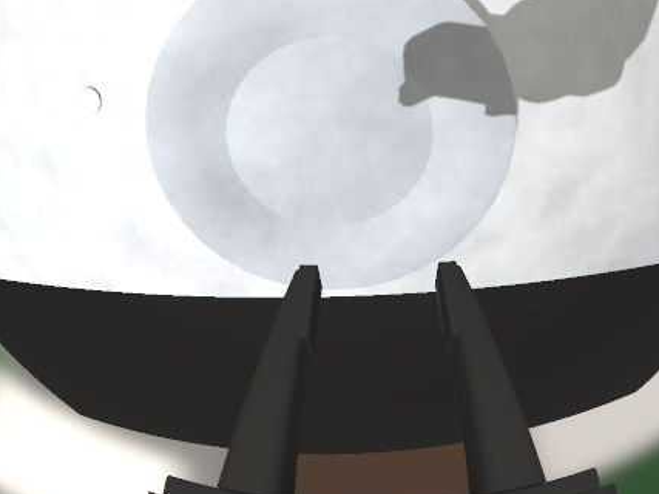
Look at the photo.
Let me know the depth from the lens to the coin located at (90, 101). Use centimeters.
18.8 cm.
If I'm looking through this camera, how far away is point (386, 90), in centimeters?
18.3 cm.
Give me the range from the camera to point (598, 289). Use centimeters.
174.0 cm.
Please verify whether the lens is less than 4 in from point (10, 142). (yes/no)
No.
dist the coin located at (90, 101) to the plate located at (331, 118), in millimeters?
176 mm.
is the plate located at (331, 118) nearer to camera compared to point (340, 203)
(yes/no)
Yes.
